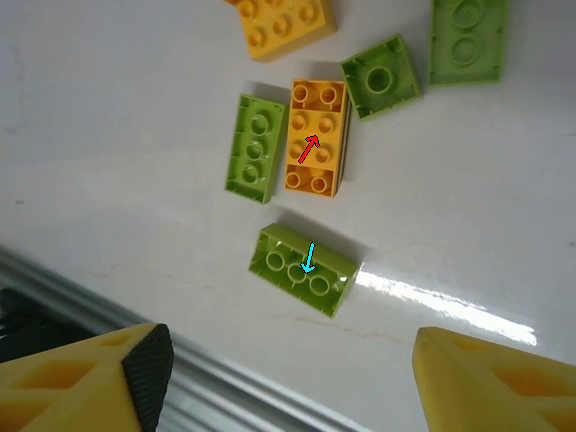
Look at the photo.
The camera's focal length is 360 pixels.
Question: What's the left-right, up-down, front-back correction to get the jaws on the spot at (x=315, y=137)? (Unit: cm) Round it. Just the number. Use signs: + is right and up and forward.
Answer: (1, 2, 13)

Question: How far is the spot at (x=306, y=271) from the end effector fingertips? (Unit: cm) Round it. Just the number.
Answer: 12

